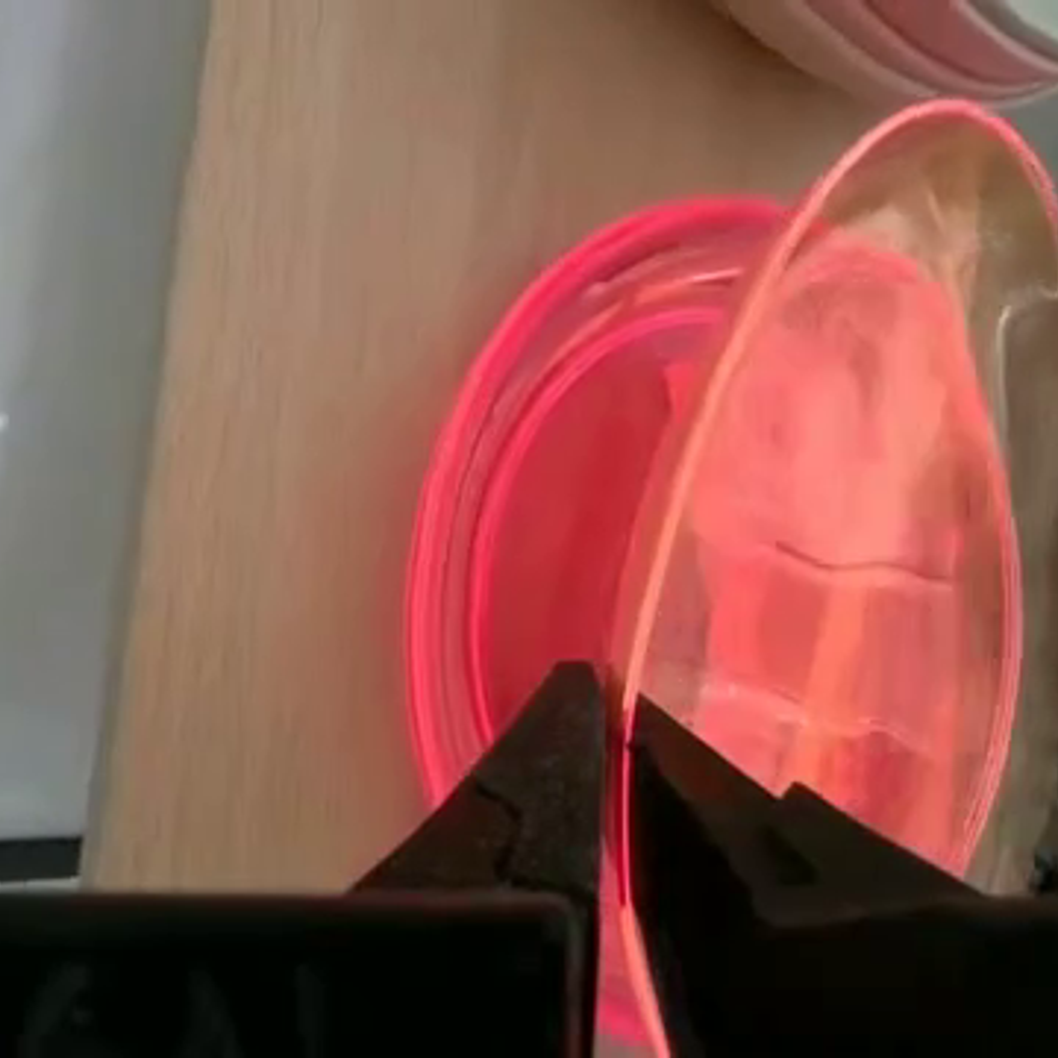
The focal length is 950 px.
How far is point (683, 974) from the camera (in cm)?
7.5
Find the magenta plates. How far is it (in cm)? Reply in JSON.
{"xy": [524, 559], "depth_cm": 15.9}
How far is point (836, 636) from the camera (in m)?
0.16
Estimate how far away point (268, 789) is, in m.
0.14
